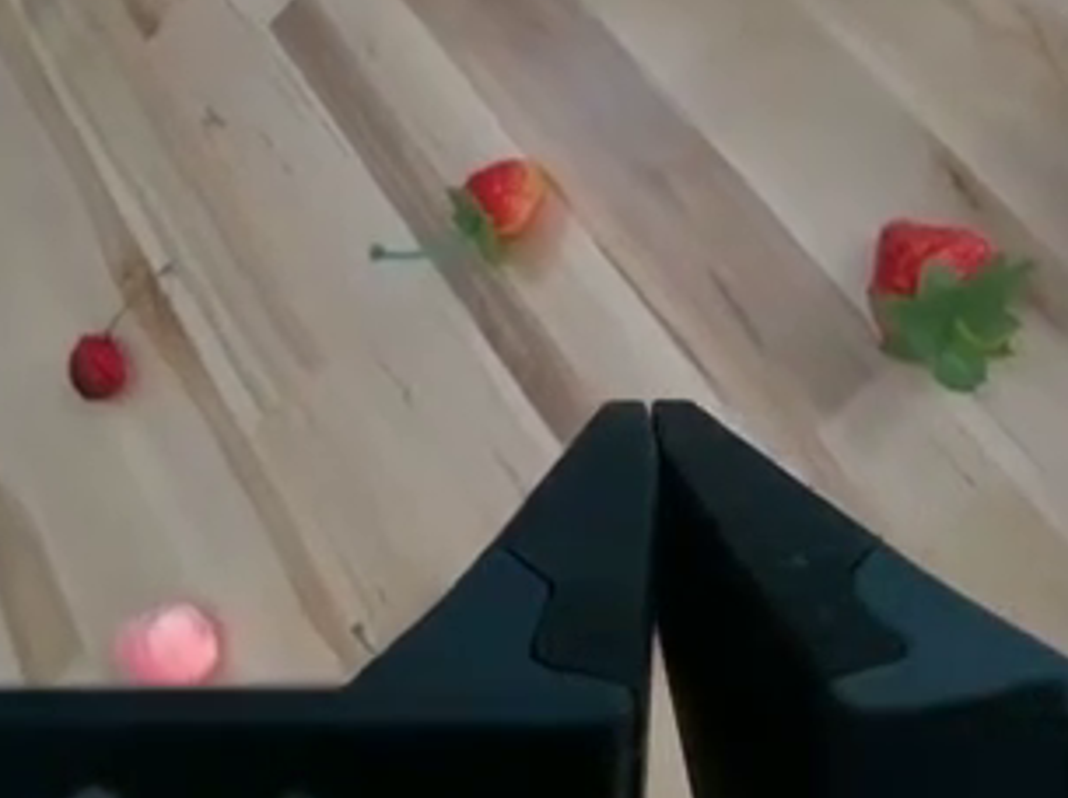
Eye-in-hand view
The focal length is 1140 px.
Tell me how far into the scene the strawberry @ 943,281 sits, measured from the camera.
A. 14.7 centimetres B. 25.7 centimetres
B
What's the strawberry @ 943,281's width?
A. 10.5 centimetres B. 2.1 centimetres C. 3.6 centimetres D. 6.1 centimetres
C
